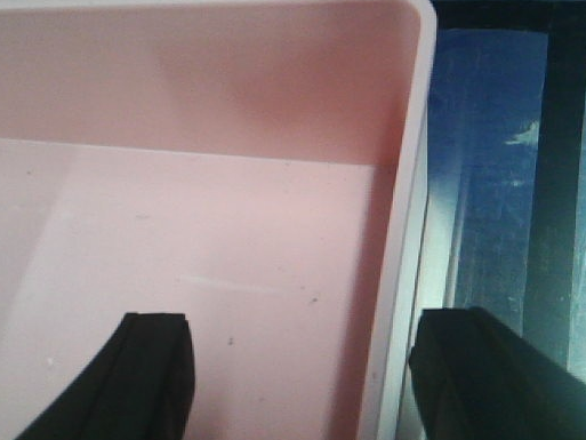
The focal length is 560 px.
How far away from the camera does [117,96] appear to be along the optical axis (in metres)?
0.24

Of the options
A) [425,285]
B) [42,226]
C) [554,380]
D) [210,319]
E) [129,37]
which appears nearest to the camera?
[554,380]

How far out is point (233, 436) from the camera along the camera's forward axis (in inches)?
8.82

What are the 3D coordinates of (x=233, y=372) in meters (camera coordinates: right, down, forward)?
(-0.024, 0.062, 0.233)

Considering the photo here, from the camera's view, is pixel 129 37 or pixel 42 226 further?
pixel 42 226

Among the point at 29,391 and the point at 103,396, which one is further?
the point at 29,391

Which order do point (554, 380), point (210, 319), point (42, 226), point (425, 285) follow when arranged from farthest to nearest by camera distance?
point (42, 226)
point (210, 319)
point (425, 285)
point (554, 380)

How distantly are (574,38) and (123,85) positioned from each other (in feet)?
0.65

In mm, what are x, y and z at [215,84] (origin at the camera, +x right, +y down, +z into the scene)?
(-29, -51, 212)

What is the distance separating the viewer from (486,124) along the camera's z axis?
0.25 metres

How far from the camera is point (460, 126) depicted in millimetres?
250

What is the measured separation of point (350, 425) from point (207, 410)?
0.06 meters

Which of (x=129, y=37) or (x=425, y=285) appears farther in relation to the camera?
(x=425, y=285)

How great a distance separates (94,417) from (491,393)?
2.24 inches

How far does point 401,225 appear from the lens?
129mm

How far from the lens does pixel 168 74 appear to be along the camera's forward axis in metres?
0.21

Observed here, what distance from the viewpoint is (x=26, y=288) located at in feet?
0.90

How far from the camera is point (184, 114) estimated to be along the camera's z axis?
24.0 cm

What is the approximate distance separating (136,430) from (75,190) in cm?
23.2

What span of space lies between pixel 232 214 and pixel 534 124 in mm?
138

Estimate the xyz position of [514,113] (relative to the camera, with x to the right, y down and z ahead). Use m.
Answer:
(0.097, -0.047, 0.246)

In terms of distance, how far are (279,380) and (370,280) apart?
0.05 m

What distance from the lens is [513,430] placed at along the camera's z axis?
0.246ft
